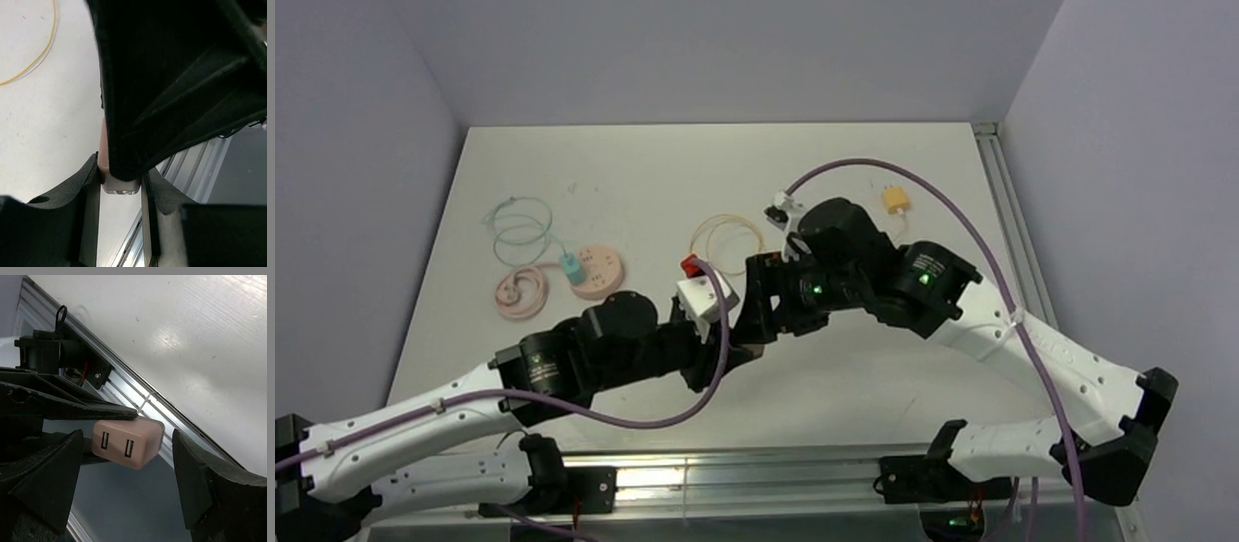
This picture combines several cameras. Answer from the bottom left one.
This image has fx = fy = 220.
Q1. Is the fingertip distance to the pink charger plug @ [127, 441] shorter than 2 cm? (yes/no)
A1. yes

